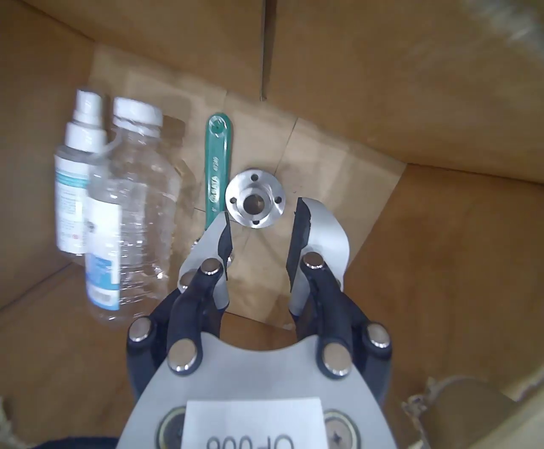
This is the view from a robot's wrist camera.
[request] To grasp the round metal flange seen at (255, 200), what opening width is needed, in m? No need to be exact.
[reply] Approx. 0.05m
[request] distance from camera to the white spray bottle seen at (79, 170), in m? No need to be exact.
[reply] Approx. 0.15m
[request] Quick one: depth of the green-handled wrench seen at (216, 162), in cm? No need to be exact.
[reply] Approx. 17cm
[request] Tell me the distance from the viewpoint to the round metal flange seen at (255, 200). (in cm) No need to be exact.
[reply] Approx. 18cm
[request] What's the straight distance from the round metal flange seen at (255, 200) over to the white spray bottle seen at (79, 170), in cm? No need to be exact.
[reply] Approx. 14cm
